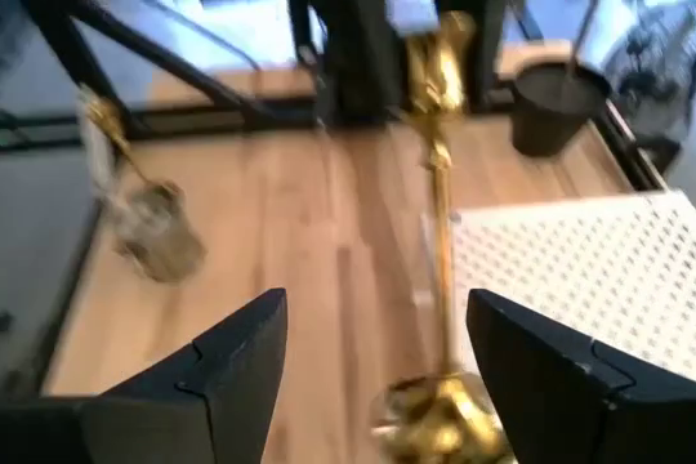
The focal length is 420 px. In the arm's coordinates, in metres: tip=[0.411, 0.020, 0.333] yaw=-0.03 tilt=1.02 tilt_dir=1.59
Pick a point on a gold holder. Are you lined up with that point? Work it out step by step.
Gold holder: at (436, 425)
Going straight down, the gripper lands: below the picture
Gap right in the picture: about 0.019 m
Gap up in the picture: about -0.011 m (measured in the arm's xy plane; from this camera angle, the point appears above the landing spot)
Picture right, in the arm's axes = (cos(yaw), sin(yaw)) = (cos(-0.03), sin(-0.03)) = (1.000, -0.030)
Picture up, in the arm's axes = (-sin(yaw), cos(yaw)) = (0.030, 1.000)
Move = gap right * picture right + gap up * picture up = 0.019 * (1.000, -0.030) + (-0.011) * (0.030, 1.000) = (0.019, -0.012) m
Goal = tip + move = (0.411, 0.020) + (0.019, -0.012) = (0.430, 0.008) m
Length of the move = sqrt(0.019^2 + (-0.012)^2) = 0.022 m
Lined up (within 0.02 m)? 0.022 >= 0.02, so no
